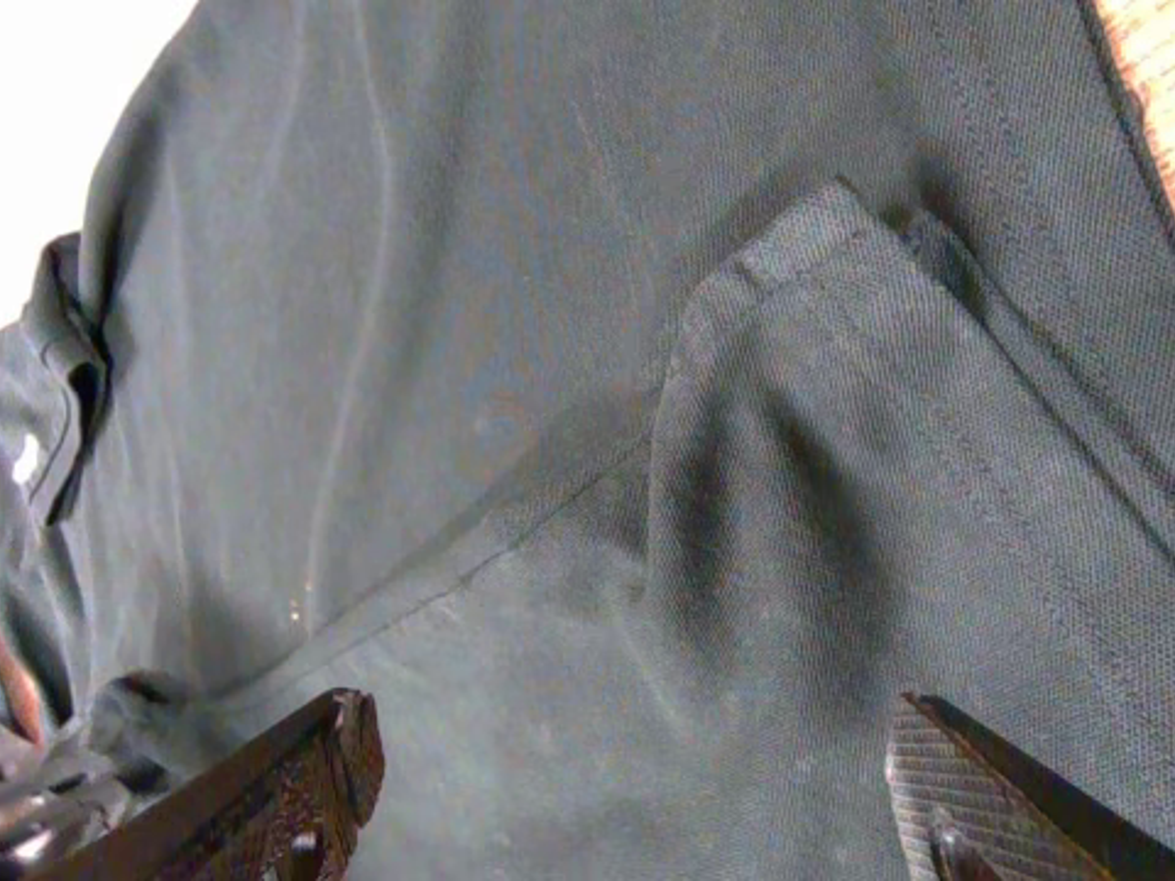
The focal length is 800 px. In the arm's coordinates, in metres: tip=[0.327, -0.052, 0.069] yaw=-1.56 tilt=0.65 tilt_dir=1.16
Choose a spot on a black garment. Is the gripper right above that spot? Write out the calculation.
Black garment: at (632, 510)
Where the gripper would land: (863, 554)
Error right in the picture ≈ -0.058 m
Error up in the picture ≈ -0.001 m
Picture right, in the arm's axes = (cos(yaw), sin(yaw)) = (cos(-1.56), sin(-1.56)) = (0.011, -1.000)
Picture up, in the arm's axes = (-sin(yaw), cos(yaw)) = (1.000, 0.011)
Move = error right × picture right + error up × picture up = -0.058 × (0.011, -1.000) + (-0.001) × (1.000, 0.011) = (-0.002, 0.058) m
New position = tip + move = (0.327, -0.052) + (-0.002, 0.058) = (0.325, 0.006) m
Distance to move = √((-0.002)² + 0.058²) = 0.058 m
Lined up (within 0.02 m)? 0.058 ≥ 0.02, so no
